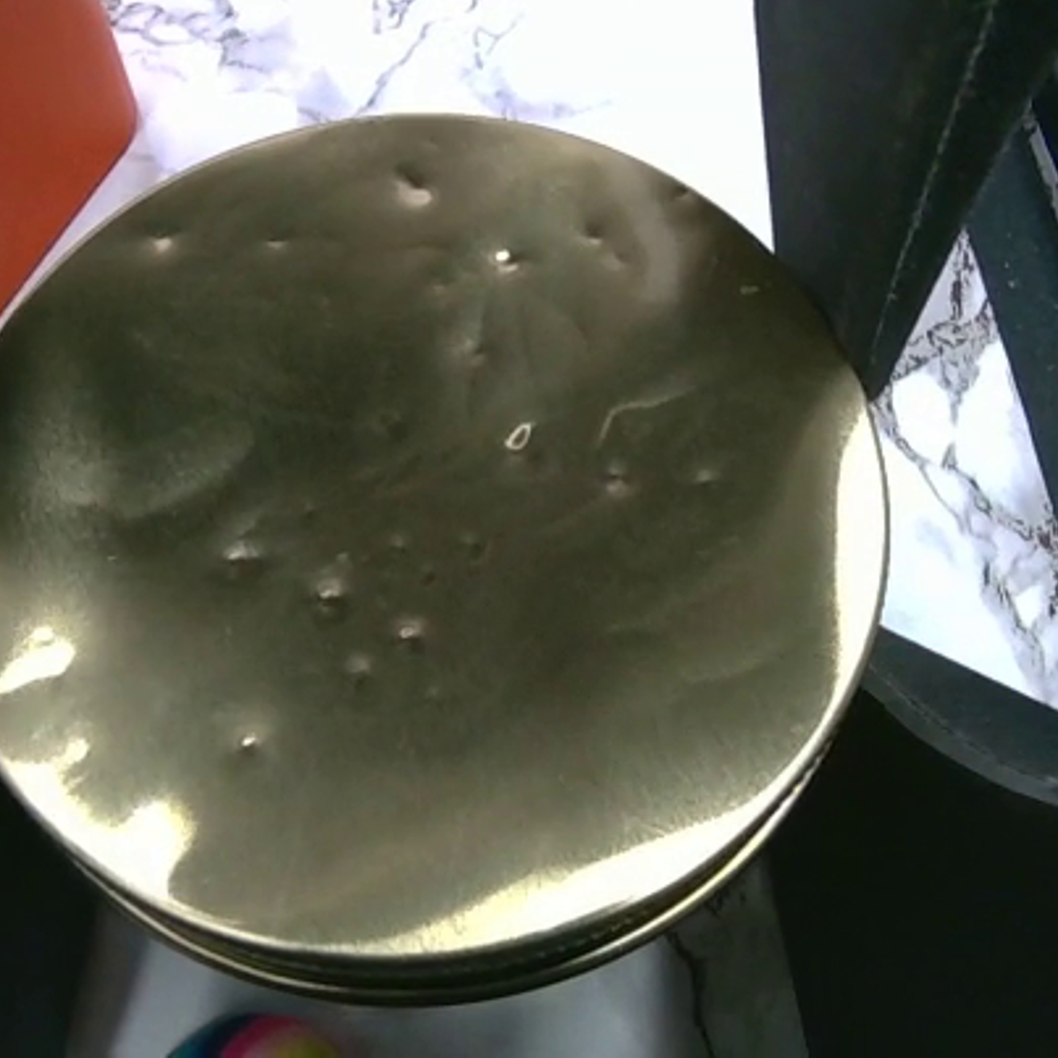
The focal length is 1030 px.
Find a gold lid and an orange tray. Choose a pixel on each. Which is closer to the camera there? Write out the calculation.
Gold lid: at (408, 531), depth: about 8.4 cm
Orange tray: at (27, 101), depth: about 17.1 cm
Compare the depths: 8.4 < 17.1
Answer: gold lid
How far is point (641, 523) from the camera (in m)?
0.084
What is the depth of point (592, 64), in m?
0.218
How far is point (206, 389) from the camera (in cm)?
9.1
